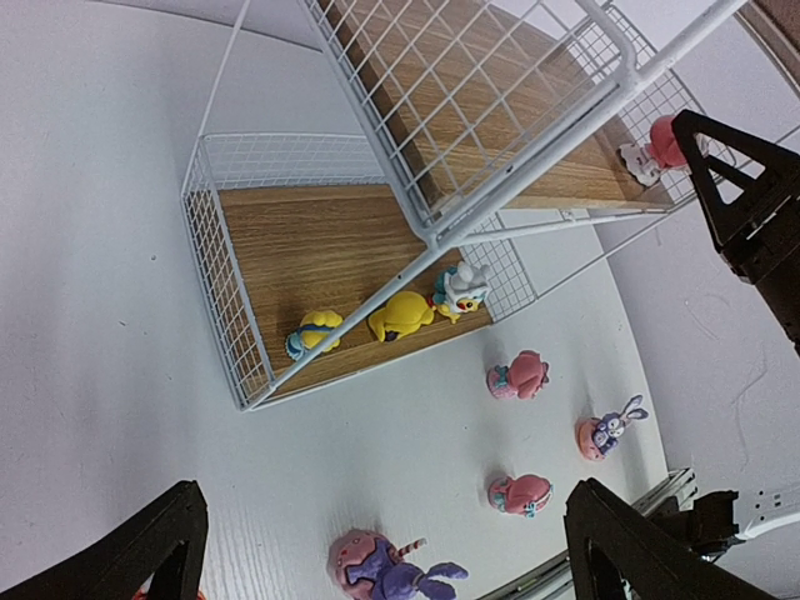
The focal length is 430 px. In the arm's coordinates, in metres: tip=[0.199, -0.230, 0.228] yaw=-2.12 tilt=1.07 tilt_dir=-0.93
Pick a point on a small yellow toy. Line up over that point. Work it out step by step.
Small yellow toy: at (406, 311)
Going straight down, the gripper lands at: (207, 498)
Gap right in the image ≈ 0.126 m
Gap up in the image ≈ 0.157 m
Image right, in the arm's axes = (cos(yaw), sin(yaw)) = (cos(-2.12), sin(-2.12)) = (-0.522, -0.853)
Image up, in the arm's axes = (-sin(yaw), cos(yaw)) = (0.853, -0.522)
Move = gap right × image right + gap up × image up = 0.126 × (-0.522, -0.853) + 0.157 × (0.853, -0.522) = (0.068, -0.189) m
Goal = tip + move = (0.199, -0.230) + (0.068, -0.189) = (0.267, -0.419) m
Distance to move = √(0.068² + (-0.189)²) = 0.201 m
Already lined up (within 0.02 m)? 0.201 ≥ 0.02, so no
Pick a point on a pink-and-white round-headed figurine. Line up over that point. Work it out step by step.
Pink-and-white round-headed figurine: at (523, 496)
Going straight down, the gripper lands at: (207, 498)
Gap right in the image ≈ 0.265 m
Gap up in the image ≈ 0.007 m
Image right, in the arm's axes = (cos(yaw), sin(yaw)) = (cos(-2.12), sin(-2.12)) = (-0.522, -0.853)
Image up, in the arm's axes = (-sin(yaw), cos(yaw)) = (0.853, -0.522)
Move = gap right × image right + gap up × image up = 0.265 × (-0.522, -0.853) + 0.007 × (0.853, -0.522) = (-0.132, -0.230) m
Goal = tip + move = (0.199, -0.230) + (-0.132, -0.230) = (0.067, -0.460) m
Distance to move = √((-0.132)² + (-0.230)²) = 0.265 m
Already lined up (within 0.02 m)? 0.265 ≥ 0.02, so no
